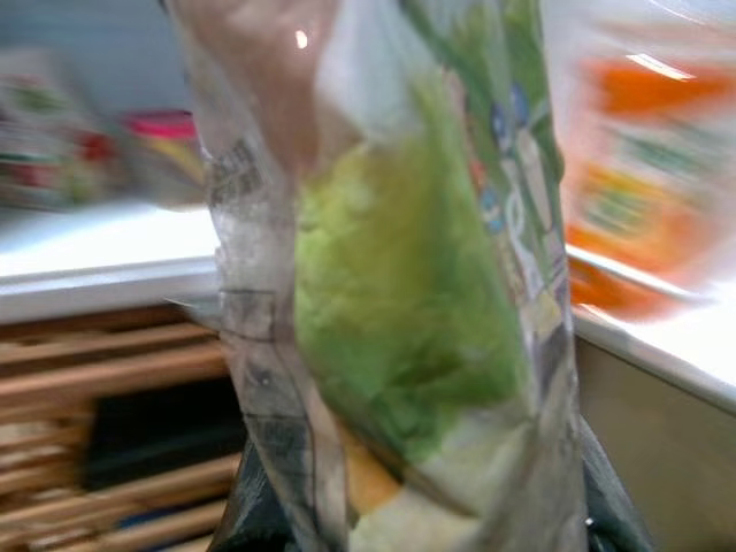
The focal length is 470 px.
The point at column 460, row 411 — depth, in inches?
Maybe 2.3 inches.

Is the point at column 246, row 455 further away from the camera than the point at column 20, row 316? (yes/no)
no

what's the real distance the point at column 460, row 411 to the point at column 408, row 530
I need it in inches.
approx 0.6 inches

closer to camera: the point at column 73, row 188 or the point at column 408, row 530?
The point at column 408, row 530, I think.

How far into the scene is the point at column 355, row 321, counting from the camera, in inches?
2.3 inches.

Determine whether the point at column 482, row 79 is located at a distance greater than 1 inch from the camera. (yes/no)
yes

